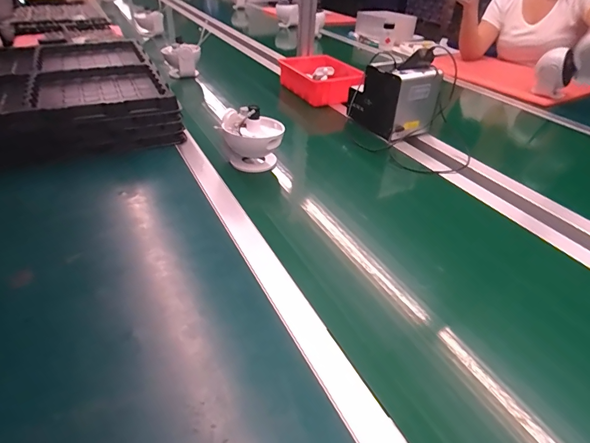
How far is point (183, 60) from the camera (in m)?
1.165
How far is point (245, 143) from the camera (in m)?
0.686
